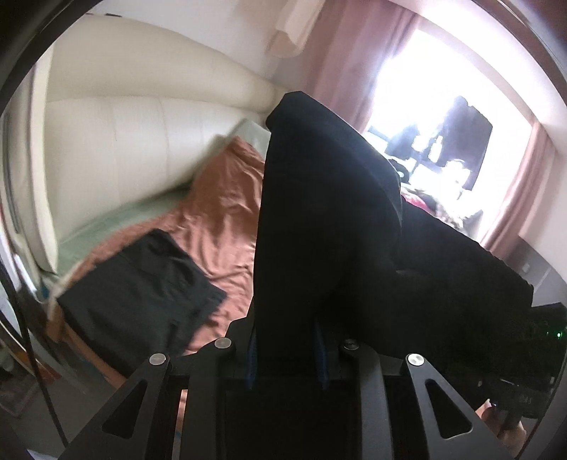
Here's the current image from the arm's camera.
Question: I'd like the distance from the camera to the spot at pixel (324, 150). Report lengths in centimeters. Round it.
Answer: 8 cm

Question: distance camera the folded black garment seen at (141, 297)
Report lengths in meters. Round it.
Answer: 0.36 m

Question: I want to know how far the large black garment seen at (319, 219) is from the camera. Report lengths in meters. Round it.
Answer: 0.08 m

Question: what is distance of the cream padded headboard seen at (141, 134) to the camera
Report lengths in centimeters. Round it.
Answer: 49 cm

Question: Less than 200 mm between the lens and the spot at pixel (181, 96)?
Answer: No

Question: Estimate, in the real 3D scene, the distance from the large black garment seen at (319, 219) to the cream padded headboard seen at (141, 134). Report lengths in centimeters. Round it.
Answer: 69 cm

